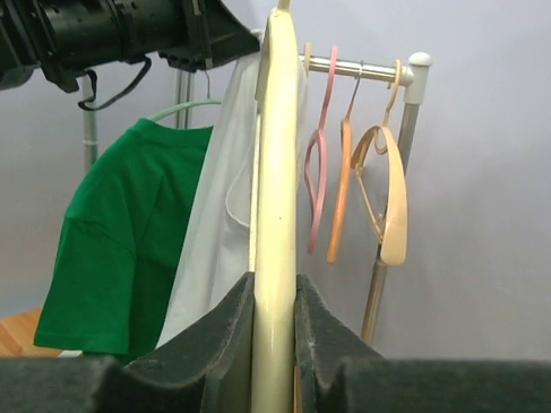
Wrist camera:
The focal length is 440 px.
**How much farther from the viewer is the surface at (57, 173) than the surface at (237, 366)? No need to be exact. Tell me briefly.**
My estimate is 83 centimeters.

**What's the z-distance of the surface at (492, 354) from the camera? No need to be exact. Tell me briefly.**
I'd estimate 73 centimeters.

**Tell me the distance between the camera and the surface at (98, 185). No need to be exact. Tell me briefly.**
Looks like 53 centimeters.

